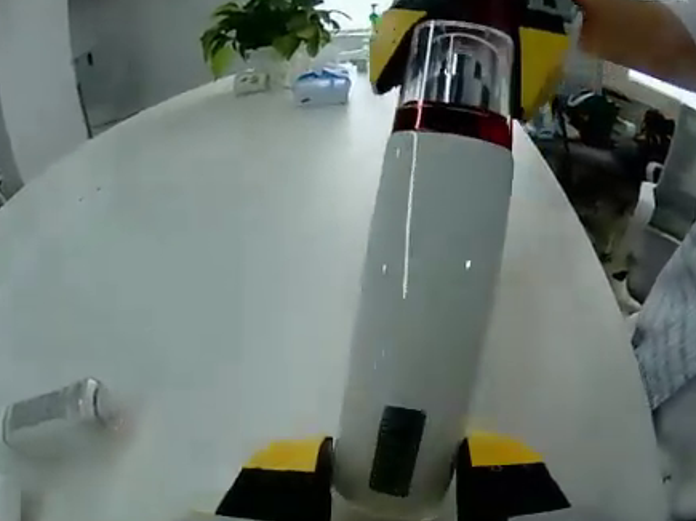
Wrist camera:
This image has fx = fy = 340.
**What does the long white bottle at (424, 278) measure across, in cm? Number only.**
3.6

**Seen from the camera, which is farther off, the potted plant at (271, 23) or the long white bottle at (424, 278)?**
potted plant

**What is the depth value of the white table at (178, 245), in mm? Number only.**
232

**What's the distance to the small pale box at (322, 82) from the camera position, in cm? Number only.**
53.7

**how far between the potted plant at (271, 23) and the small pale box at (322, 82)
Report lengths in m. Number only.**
0.358

